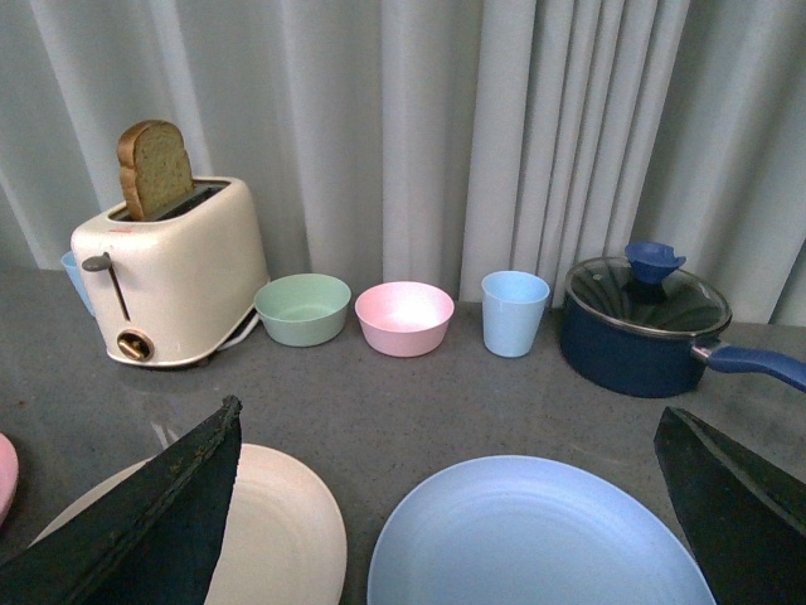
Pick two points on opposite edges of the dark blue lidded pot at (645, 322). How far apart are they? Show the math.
Real size ≈ 13.9 cm
Opposite edges: (683, 257), (683, 392)
Size in the image = 392 − 257 = 135 px
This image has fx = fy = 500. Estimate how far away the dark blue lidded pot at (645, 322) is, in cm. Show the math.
Depth = focal length × real size ÷ size in the image = 500 × 13.9 ÷ 135 = 51.5 cm
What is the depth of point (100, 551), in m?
0.062
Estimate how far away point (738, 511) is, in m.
0.078
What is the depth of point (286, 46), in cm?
54.1
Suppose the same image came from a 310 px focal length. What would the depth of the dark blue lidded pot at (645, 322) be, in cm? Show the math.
Depth = focal length × real size ÷ size in the image = 310 × 13.9 ÷ 135 = 31.9 cm
